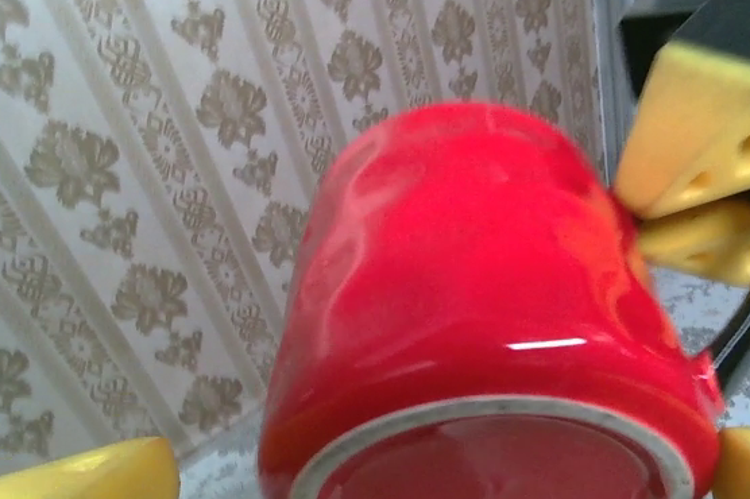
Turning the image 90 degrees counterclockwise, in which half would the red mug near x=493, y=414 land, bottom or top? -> top
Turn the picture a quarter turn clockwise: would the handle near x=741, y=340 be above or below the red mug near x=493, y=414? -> below
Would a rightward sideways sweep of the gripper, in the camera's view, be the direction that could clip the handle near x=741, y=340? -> yes
